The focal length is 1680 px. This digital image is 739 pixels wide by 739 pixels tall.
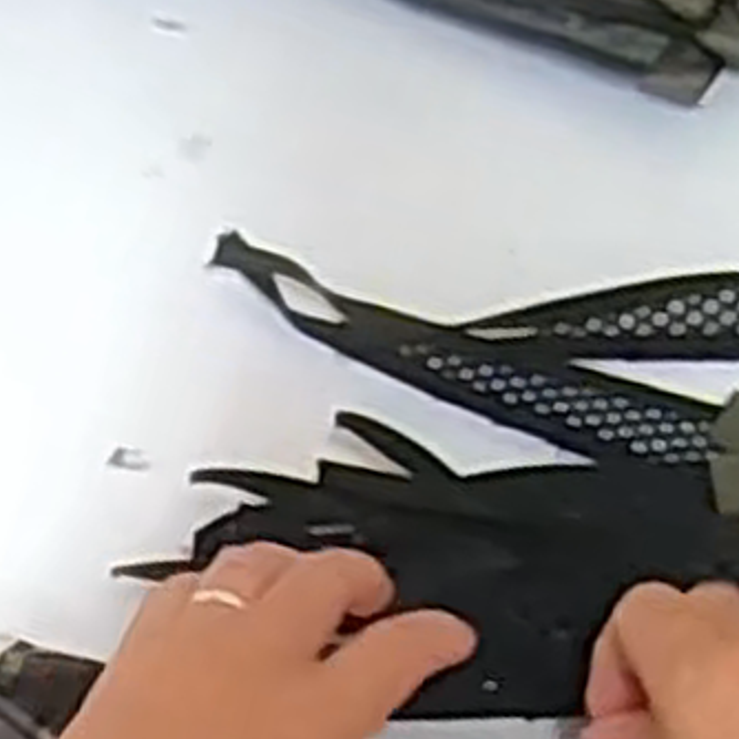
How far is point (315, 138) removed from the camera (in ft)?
2.396

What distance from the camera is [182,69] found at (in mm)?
756

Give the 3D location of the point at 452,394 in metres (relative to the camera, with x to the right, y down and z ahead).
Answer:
(0.031, 0.010, 0.640)

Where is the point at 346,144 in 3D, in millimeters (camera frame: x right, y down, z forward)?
(-10, -97, 727)

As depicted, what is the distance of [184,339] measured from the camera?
657 mm

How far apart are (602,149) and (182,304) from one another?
188 mm

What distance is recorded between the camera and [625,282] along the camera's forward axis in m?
0.652

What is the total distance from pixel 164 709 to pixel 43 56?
1.402ft

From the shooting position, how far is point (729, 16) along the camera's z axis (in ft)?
2.396

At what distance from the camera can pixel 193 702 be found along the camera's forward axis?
0.424 metres

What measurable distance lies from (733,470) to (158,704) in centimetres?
25.3

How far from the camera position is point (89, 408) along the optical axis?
2.102ft

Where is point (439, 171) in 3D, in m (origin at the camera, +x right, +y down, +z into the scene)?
(0.029, -0.083, 0.711)

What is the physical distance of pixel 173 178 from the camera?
71.8cm

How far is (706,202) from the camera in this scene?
0.683 m

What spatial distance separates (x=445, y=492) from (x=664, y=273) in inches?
5.67
